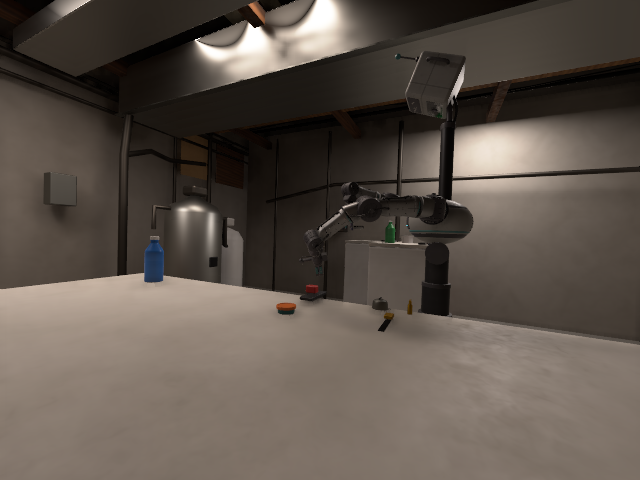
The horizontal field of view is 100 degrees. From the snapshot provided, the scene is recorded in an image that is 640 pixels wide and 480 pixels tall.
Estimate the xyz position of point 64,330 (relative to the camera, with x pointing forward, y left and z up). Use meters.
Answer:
(0.659, 0.628, -0.222)

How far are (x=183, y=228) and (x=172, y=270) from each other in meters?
0.405

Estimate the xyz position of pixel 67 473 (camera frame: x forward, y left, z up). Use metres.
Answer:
(0.279, 0.263, -0.243)

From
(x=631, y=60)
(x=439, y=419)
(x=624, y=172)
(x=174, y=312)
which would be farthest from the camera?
(x=624, y=172)

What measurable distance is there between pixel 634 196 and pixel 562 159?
2.570ft

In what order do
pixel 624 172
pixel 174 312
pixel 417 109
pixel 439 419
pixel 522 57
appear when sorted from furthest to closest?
pixel 624 172 → pixel 522 57 → pixel 417 109 → pixel 174 312 → pixel 439 419

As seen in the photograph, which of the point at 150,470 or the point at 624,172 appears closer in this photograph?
the point at 150,470

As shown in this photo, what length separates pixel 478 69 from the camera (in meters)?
1.834

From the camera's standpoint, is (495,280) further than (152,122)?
Yes

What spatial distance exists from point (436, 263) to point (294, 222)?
3841 mm

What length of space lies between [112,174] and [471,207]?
449.0cm

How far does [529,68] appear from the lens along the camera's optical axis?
5.923 feet

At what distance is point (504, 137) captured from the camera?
11.326 feet

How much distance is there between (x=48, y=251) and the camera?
8.652ft

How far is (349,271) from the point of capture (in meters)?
3.750

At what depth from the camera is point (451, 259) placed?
12.202ft

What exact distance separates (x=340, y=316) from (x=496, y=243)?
3471mm

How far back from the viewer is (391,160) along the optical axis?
13.311ft

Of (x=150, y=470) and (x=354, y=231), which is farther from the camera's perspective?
(x=354, y=231)

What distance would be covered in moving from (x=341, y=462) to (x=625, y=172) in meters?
4.225

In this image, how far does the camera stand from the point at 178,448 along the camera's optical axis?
1.035 ft

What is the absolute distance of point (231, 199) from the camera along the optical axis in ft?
15.906

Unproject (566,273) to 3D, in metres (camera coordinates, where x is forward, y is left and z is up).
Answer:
(3.198, -2.940, -0.400)
